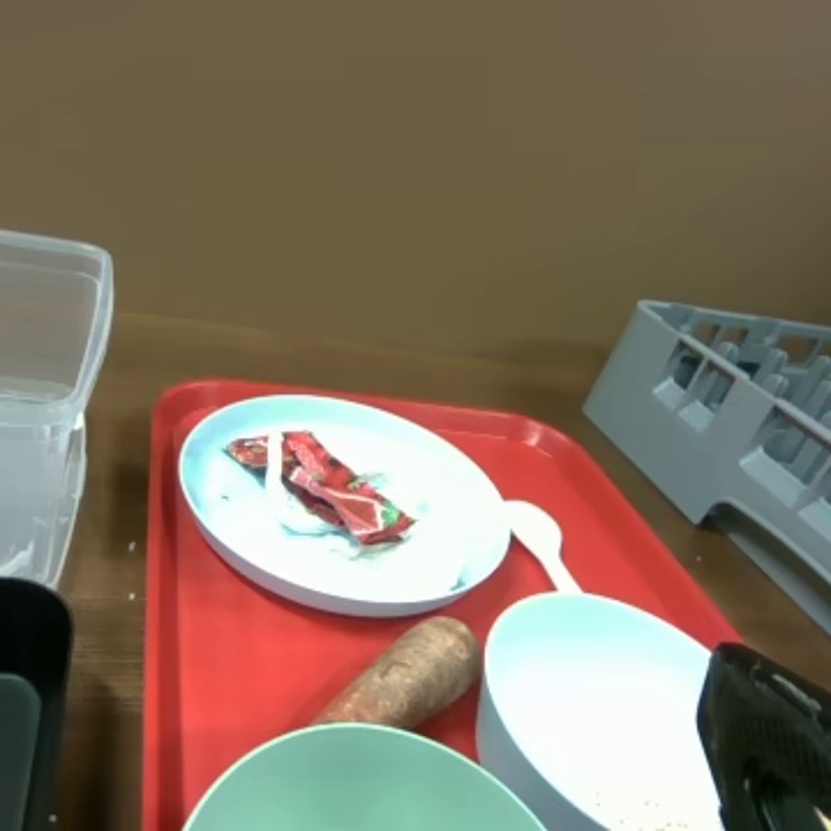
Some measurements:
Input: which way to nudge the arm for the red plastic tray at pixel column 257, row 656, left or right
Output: Left
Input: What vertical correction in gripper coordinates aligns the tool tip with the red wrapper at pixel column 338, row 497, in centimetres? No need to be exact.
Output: Down: 13 centimetres
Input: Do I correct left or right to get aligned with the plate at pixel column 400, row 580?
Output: Right
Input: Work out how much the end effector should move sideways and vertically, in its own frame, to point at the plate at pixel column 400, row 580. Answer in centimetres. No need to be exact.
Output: Right: 3 centimetres and down: 17 centimetres
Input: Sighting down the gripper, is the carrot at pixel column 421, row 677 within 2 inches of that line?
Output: No
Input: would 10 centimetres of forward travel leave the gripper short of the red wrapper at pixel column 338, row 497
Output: Yes
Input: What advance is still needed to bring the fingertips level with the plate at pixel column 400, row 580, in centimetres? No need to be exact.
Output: 23 centimetres
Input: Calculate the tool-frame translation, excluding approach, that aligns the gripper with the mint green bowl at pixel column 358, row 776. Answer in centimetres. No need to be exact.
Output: Right: 1 centimetre and down: 14 centimetres
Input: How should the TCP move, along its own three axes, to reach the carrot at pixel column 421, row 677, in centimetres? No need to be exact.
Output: Right: 3 centimetres, down: 15 centimetres and forward: 15 centimetres
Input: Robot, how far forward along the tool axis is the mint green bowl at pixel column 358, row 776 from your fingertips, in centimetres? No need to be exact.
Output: 10 centimetres
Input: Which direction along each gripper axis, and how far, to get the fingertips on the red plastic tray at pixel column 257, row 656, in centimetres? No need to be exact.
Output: Left: 4 centimetres, down: 16 centimetres and forward: 17 centimetres
